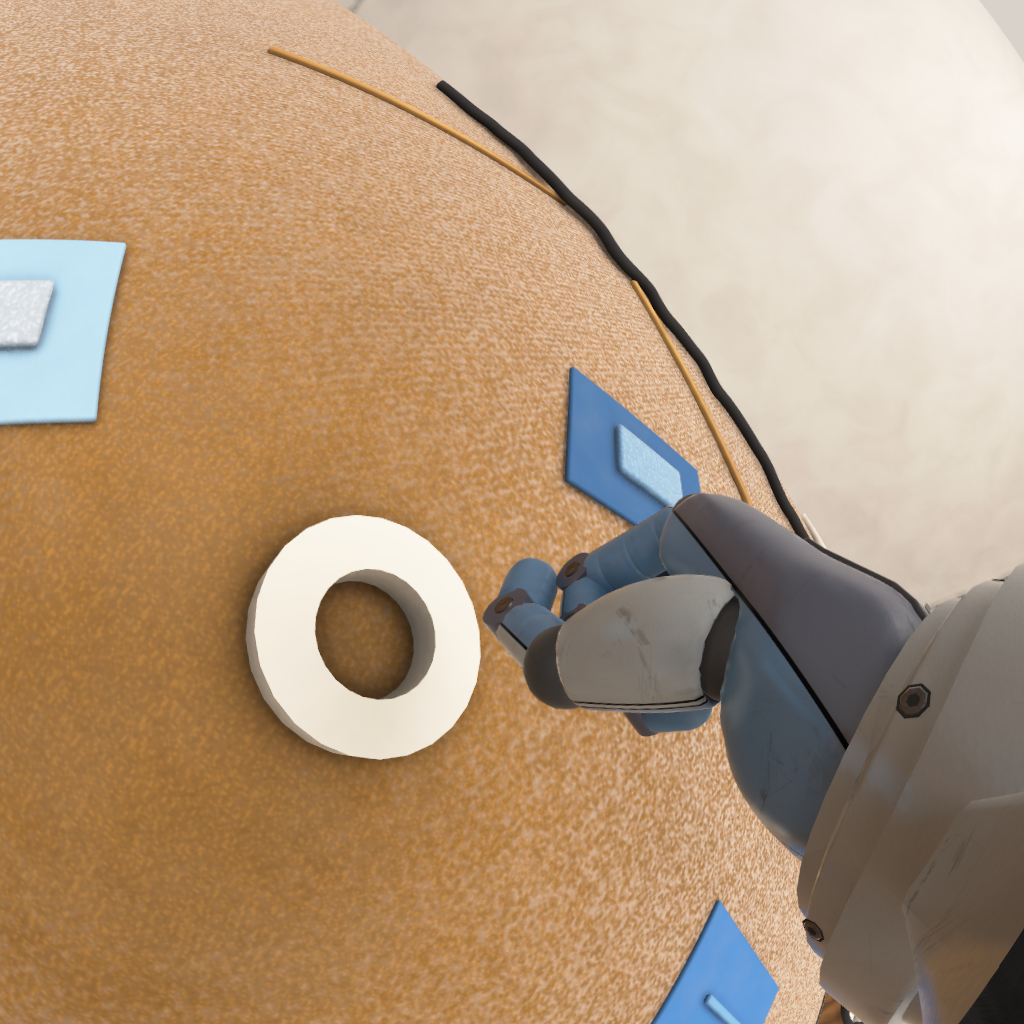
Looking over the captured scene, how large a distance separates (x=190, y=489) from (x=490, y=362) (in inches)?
7.80

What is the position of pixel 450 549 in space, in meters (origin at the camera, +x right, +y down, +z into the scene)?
(-0.028, 0.017, 0.223)

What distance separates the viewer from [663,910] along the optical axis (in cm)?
21.4

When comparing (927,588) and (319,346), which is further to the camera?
(927,588)

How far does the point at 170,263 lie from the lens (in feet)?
0.563

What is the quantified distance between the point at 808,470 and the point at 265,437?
289.7cm

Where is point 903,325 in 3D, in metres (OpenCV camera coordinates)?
(1.935, -0.922, 1.744)

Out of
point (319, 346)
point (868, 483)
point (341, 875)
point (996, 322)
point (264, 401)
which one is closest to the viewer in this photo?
point (341, 875)

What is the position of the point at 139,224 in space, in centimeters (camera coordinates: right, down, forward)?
(-18.6, -14.4, 16.4)

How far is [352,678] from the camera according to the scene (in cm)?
16.9

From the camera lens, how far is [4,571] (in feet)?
0.314

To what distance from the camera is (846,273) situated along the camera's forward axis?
5.780 ft

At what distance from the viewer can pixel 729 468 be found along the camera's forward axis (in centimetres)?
51.0

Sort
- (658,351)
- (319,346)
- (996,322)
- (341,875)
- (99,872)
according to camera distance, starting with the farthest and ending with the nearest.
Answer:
(996,322)
(658,351)
(319,346)
(341,875)
(99,872)

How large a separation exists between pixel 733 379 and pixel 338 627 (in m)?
2.634

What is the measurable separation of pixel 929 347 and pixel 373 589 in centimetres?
278.0

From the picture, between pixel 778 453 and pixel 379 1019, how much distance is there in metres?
2.886

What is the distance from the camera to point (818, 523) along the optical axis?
8.488 feet

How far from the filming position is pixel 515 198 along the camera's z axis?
44.1cm

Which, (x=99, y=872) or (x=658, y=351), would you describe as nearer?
(x=99, y=872)

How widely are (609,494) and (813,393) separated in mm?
2493

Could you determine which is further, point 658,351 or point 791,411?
point 791,411

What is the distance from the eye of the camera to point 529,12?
1542 millimetres
